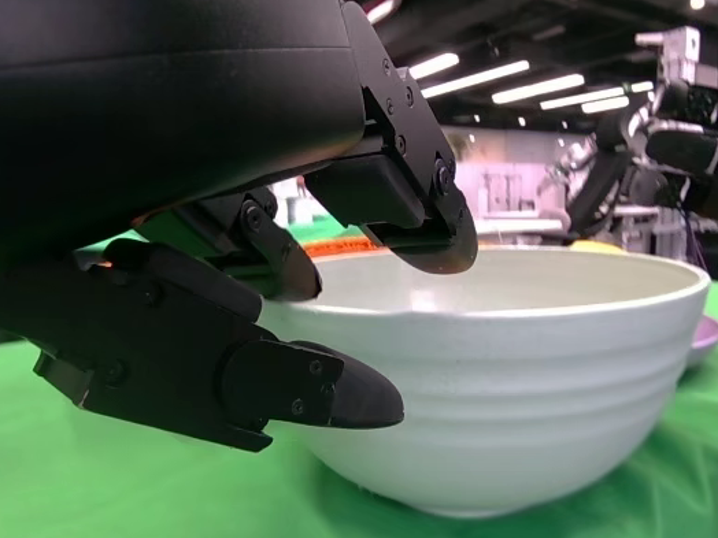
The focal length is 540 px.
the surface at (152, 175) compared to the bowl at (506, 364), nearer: the surface at (152, 175)
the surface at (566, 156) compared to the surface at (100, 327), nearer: the surface at (100, 327)
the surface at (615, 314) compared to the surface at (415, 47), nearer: the surface at (615, 314)
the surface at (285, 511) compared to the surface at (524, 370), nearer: the surface at (524, 370)
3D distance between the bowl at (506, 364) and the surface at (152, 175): 11.3 cm
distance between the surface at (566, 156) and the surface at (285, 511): 254.0 cm
